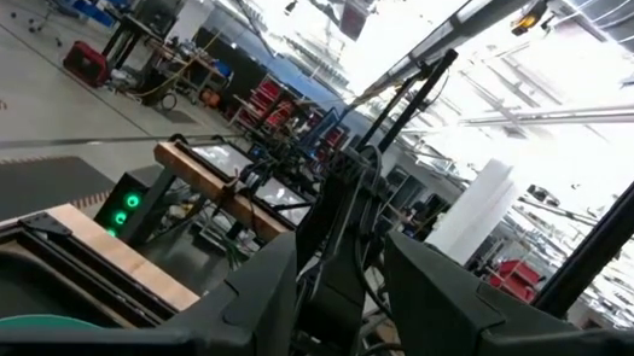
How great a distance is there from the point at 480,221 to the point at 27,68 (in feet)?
17.278

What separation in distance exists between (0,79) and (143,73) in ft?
7.381

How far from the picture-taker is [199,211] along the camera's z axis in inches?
104.57

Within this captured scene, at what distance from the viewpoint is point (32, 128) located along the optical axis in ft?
9.484

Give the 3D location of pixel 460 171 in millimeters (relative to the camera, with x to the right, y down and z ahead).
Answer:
(1918, -80, 5260)

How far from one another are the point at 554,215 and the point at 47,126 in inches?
216.50

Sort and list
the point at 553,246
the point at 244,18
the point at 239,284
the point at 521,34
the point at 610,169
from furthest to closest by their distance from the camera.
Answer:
the point at 244,18 > the point at 553,246 > the point at 610,169 > the point at 521,34 > the point at 239,284

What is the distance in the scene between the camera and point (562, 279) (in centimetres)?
59.5

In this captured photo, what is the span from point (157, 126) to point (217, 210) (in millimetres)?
3763

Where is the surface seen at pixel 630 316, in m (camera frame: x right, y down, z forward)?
(3.520, 1.558, 4.389)

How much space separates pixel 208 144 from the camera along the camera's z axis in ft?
7.127

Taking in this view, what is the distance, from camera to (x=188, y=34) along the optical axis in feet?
18.088

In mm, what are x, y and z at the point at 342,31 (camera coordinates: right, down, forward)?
(339, -1974, 5304)

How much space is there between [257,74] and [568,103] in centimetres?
380.7

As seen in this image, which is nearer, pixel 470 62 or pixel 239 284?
pixel 239 284

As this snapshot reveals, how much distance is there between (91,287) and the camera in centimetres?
59.4

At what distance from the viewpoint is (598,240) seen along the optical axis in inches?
23.10

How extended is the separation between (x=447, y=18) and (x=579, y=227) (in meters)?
3.634

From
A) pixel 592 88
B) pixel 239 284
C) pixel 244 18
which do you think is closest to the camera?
pixel 239 284

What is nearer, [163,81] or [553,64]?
[553,64]

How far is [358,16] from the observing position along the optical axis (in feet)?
15.850

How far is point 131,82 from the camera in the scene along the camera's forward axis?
5.317m
